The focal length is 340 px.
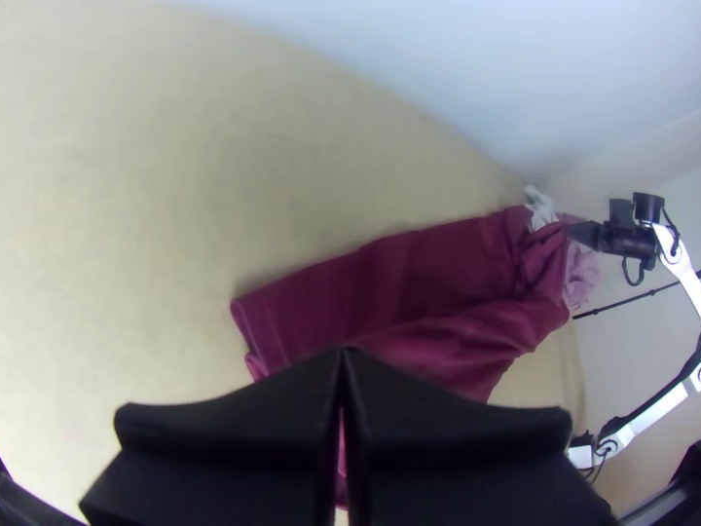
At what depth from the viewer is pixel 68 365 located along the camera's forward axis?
11.1 cm

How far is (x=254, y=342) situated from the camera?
0.581 ft

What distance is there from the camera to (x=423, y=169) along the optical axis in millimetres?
402

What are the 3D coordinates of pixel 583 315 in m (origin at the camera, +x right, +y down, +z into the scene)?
(1.142, 0.247, 1.342)

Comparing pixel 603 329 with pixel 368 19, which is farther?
pixel 603 329

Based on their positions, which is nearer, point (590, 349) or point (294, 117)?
point (294, 117)

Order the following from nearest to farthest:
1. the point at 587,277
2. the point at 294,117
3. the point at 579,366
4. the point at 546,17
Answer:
the point at 294,117, the point at 546,17, the point at 587,277, the point at 579,366

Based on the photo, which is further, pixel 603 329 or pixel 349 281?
pixel 603 329

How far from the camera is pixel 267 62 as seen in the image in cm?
27.4

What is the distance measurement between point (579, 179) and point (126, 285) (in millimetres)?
1450

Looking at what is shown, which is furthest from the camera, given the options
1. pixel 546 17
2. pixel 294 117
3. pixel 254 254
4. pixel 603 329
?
pixel 603 329

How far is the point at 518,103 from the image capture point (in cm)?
64.1

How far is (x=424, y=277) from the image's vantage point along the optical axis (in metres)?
0.310

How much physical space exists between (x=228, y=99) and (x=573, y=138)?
1.023m

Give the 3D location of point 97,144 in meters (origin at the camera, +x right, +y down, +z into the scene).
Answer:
(-0.150, -0.072, 0.149)

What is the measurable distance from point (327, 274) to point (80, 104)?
0.209m

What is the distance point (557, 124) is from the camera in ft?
2.425

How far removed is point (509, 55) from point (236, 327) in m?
0.642

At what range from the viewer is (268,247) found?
0.213 meters

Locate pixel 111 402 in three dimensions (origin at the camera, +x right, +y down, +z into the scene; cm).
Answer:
(-11.3, 6.6, 12.0)

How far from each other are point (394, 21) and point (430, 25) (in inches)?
2.41

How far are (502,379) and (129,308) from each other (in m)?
0.410

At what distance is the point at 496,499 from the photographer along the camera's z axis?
35 millimetres
